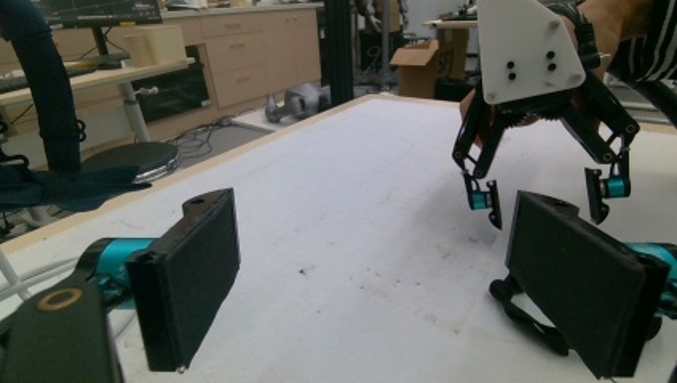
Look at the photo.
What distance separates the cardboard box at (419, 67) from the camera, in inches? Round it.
88 inches.
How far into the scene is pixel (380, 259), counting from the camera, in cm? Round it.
28 centimeters.
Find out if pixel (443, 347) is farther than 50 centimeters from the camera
No.
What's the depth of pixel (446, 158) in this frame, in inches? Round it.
17 inches.
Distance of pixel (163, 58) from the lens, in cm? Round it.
148 centimeters.
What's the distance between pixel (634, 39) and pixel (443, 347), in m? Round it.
0.29 meters.
